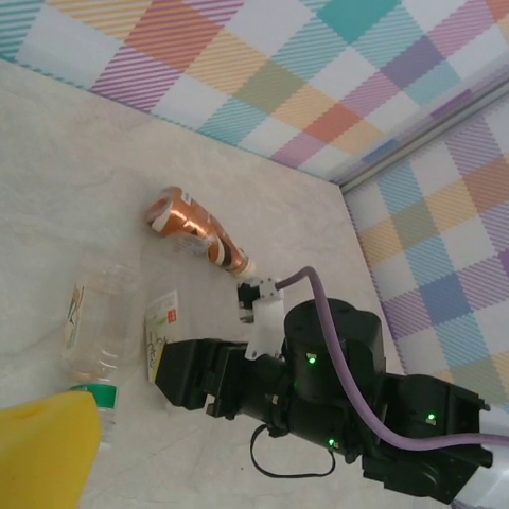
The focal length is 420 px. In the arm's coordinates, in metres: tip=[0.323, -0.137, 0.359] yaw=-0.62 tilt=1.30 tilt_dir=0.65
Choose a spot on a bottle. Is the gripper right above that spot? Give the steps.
Bottle: pixel (99, 345)
Where the gripper would land: left of the picture
Offset right in the picture ~ 0.050 m
Offset up in the picture ~ 0.147 m
Picture right, in the arm's axes = (cos(yaw), sin(yaw)) = (cos(-0.62), sin(-0.62)) = (0.814, -0.581)
Picture up, in the arm's axes = (-sin(yaw), cos(yaw)) = (0.581, 0.814)
Move = offset right * picture right + offset up * picture up = 0.050 * (0.814, -0.581) + 0.147 * (0.581, 0.814) = (0.126, 0.091) m
Target = tip + move = (0.323, -0.137) + (0.126, 0.091) = (0.449, -0.046) m
Distance to move = sqrt(0.126**2 + 0.091**2) = 0.155 m
Lined up (within 0.02 m)? 0.155 >= 0.02, so no
